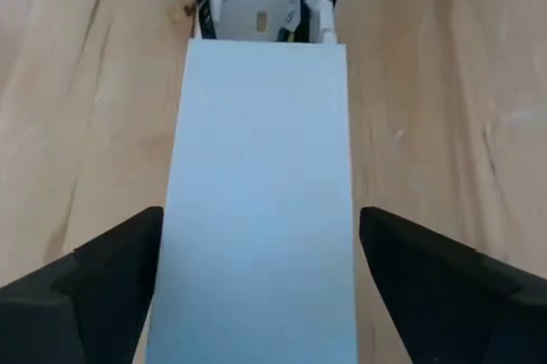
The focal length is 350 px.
| Fingers up or down in cam image for the white cover located at (x=261, y=168) | Up |
